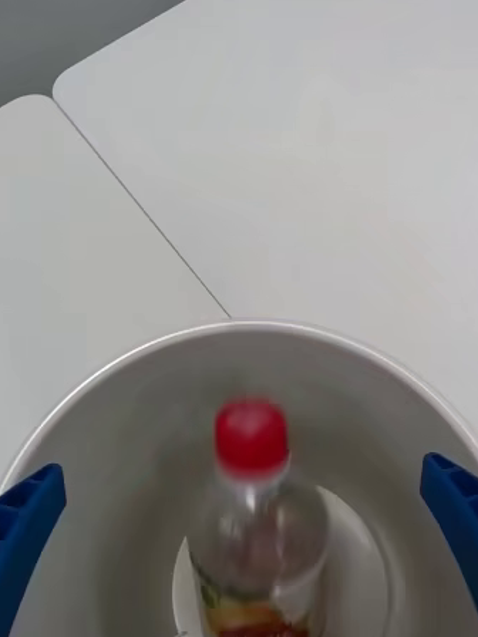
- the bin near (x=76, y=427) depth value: 248mm.
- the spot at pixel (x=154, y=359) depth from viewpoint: 249mm.
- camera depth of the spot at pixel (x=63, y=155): 613mm.
